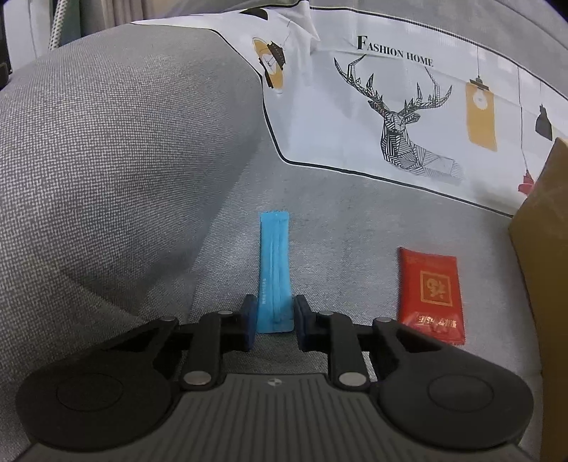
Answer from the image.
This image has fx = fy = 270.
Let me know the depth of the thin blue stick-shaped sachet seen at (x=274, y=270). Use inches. Approximately 7.2 inches
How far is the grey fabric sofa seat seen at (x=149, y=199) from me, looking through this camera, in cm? Approximately 10.8 centimetres
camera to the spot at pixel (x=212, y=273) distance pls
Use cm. Approximately 18.5 centimetres
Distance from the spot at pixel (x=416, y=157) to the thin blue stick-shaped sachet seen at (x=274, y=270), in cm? Approximately 24.5 centimetres
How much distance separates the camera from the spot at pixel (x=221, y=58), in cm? Approximately 15.4 centimetres
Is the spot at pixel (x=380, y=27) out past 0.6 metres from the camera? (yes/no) No
